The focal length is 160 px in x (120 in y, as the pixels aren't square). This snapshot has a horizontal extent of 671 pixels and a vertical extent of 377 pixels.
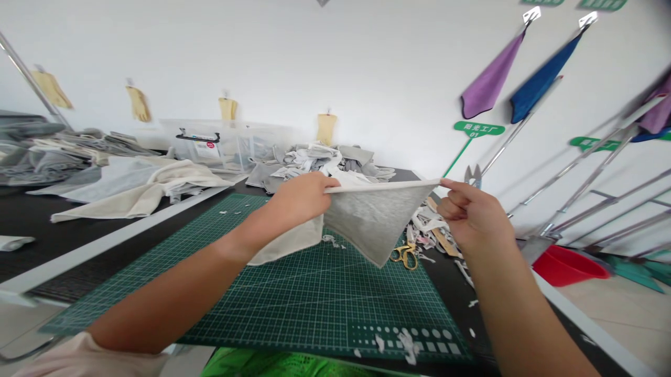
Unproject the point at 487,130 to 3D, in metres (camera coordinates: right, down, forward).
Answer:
(1.069, -0.517, 1.105)

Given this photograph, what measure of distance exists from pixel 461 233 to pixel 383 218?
0.118 m

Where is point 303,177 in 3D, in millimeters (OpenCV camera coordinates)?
(-45, -20, 251)

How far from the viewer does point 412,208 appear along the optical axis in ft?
0.971

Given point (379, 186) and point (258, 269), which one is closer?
point (379, 186)

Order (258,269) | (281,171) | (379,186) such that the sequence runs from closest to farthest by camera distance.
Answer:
(379,186) < (258,269) < (281,171)

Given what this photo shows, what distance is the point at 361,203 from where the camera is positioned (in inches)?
12.14

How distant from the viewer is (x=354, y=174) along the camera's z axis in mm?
740

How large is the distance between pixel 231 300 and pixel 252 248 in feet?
0.673

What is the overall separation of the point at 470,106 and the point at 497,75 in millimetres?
192

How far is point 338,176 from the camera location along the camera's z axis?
0.703 metres

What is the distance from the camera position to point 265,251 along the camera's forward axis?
29.1cm

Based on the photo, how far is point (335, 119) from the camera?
111.4cm

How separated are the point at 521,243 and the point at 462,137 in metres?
1.523

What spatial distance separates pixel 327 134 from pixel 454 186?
1095 millimetres

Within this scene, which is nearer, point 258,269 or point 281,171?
point 258,269

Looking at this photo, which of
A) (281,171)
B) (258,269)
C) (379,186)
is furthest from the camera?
(281,171)

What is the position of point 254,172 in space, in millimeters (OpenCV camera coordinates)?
(-351, -89, 730)

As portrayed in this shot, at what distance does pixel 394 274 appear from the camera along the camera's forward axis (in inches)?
14.22

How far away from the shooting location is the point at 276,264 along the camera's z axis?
1.147ft

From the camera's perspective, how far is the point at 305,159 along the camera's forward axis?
0.726 m

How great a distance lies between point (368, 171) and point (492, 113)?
0.954m
